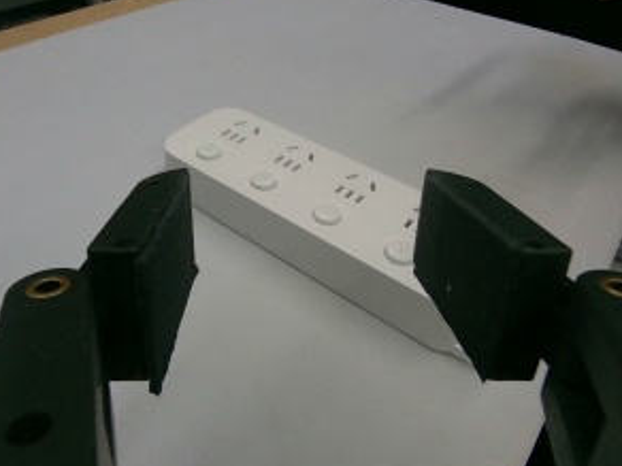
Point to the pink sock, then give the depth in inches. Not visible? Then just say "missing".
missing
